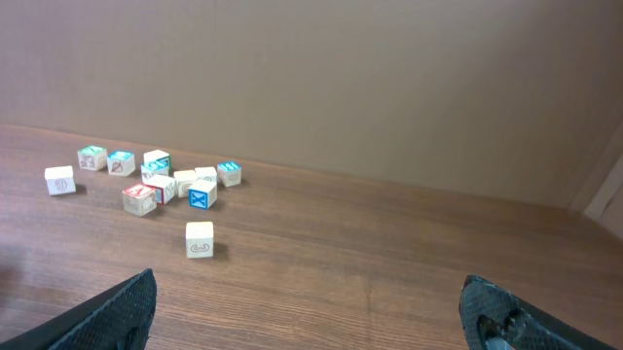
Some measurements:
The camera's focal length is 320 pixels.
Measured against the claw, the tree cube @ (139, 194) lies left.
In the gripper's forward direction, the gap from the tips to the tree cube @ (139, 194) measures 30 centimeters.
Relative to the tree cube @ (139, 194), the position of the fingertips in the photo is lower.
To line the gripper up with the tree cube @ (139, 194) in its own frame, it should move 23 centimeters to the left and 13 centimeters down.
